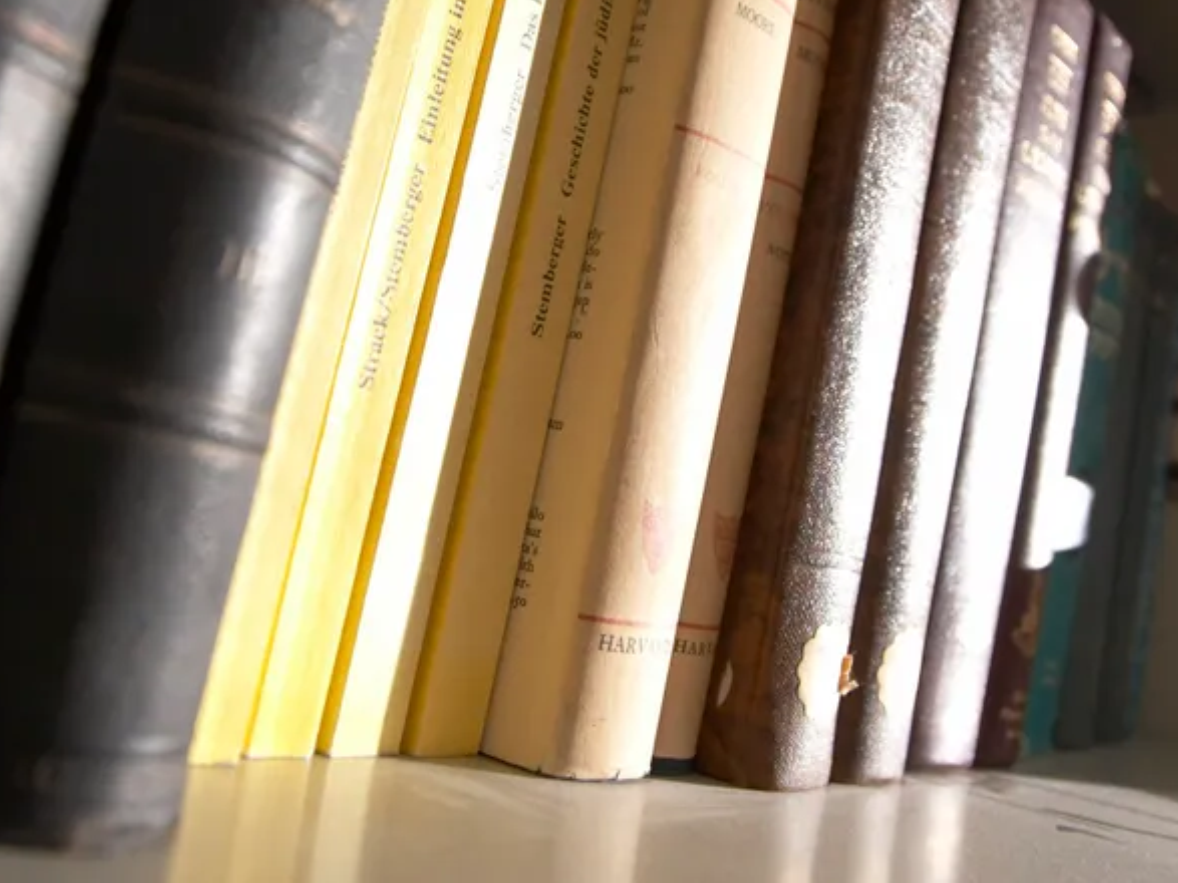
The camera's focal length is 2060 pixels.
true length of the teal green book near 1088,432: 19.4 centimeters
